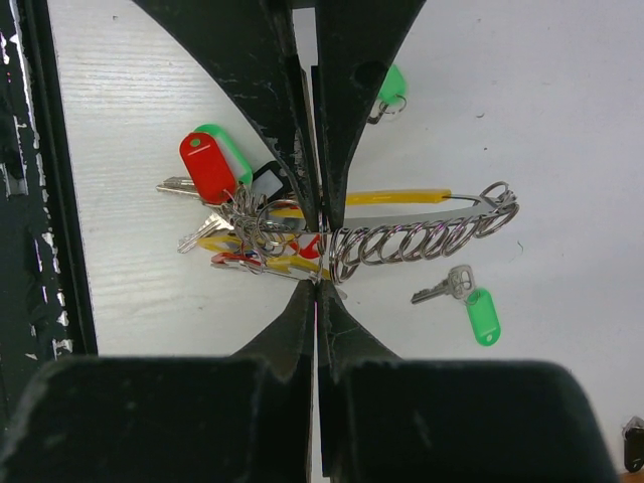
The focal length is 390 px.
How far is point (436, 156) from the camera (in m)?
0.276
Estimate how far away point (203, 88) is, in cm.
23.6
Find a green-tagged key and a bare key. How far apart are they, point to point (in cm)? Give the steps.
Green-tagged key: pixel (481, 311), depth ≈ 29.9 cm
Bare key: pixel (459, 286), depth ≈ 29.3 cm
Difference across the image ≈ 2.7 cm
Depth difference = 29.9 - 29.3 = 0.6 cm
Distance = √(difference across the image² + depth difference²) = √(2.7² + 0.6²) = 2.8 cm
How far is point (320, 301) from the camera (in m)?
0.119
